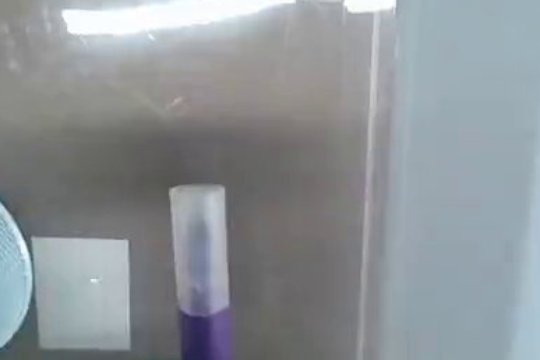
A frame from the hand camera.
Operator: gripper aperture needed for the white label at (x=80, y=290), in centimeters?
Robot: 4
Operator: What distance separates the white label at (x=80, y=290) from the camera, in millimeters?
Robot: 204
